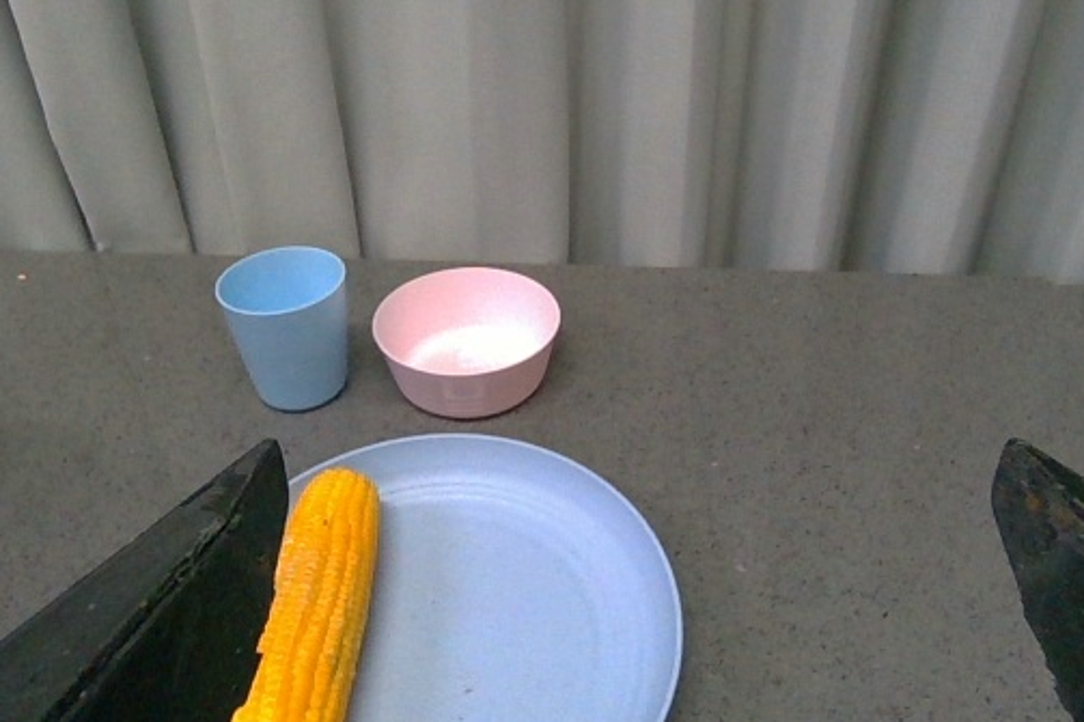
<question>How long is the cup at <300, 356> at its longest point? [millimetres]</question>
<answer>102 millimetres</answer>
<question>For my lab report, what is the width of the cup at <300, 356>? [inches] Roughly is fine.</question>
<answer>3 inches</answer>
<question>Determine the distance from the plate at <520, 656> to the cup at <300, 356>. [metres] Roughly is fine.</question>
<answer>0.22 metres</answer>
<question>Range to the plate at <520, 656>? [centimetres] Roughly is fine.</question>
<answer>38 centimetres</answer>
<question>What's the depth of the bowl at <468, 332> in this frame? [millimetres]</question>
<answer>596 millimetres</answer>
